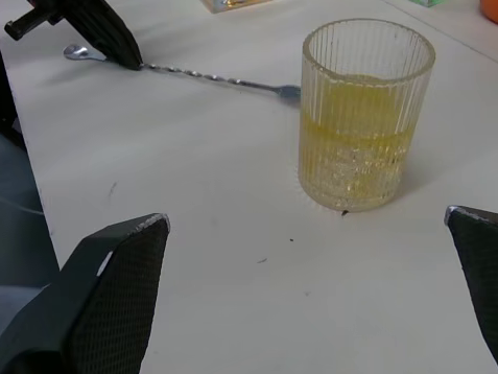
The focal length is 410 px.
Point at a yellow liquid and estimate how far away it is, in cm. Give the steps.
Pixel: (354, 143)
Endpoints: (300, 142), (407, 151)
Size in pixels = √((407 - 300)² + (151 - 142)²) = 107 px
Physical size ≈ 6.3 cm
Distance = focal length · physical size / size in pixels = 410 · 6.3 / 107 = 24.1 cm
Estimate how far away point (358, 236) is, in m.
0.236
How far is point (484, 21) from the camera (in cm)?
42.8
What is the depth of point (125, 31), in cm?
36.8
